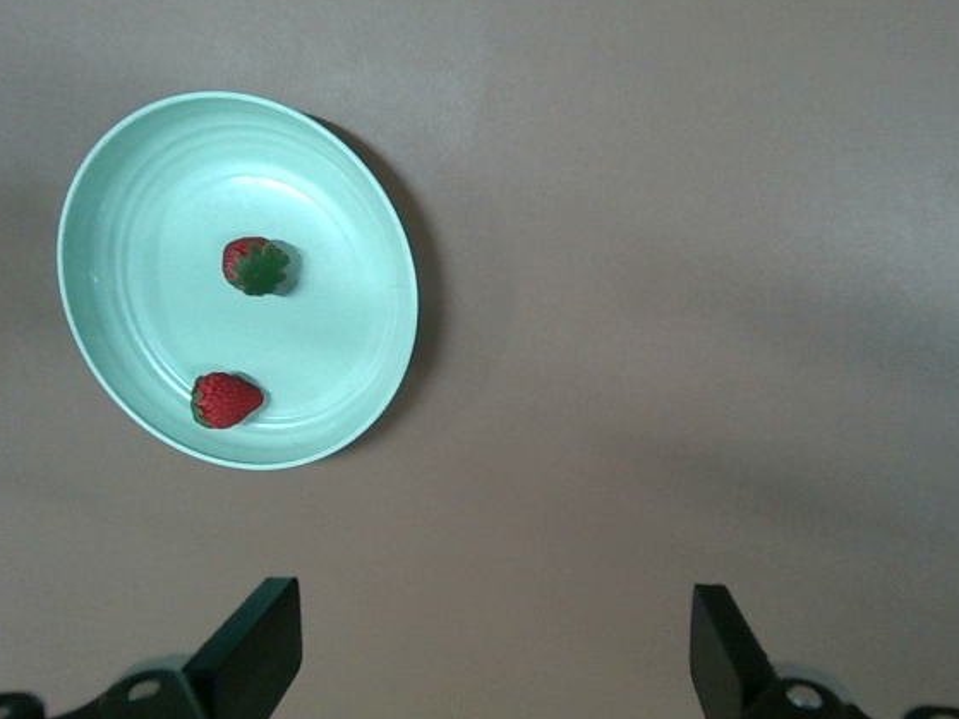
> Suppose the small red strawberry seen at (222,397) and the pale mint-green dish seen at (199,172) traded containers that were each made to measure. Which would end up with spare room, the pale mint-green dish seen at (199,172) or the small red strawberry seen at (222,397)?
the small red strawberry
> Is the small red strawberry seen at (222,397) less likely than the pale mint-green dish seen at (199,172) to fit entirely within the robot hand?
no
